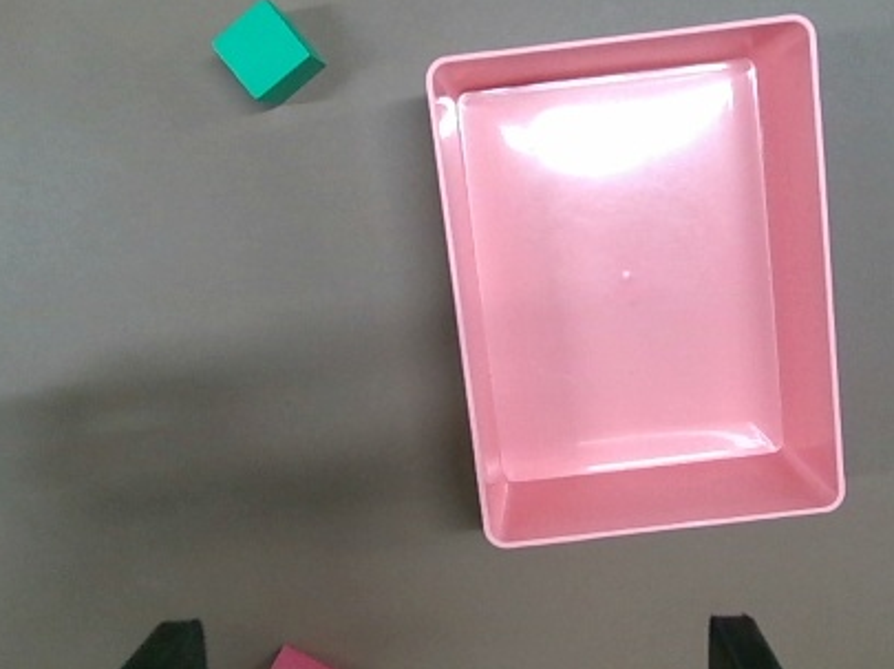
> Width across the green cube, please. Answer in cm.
6.2 centimeters
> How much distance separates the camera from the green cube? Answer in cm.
56.9 centimeters
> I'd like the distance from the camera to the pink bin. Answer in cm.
56.6 centimeters
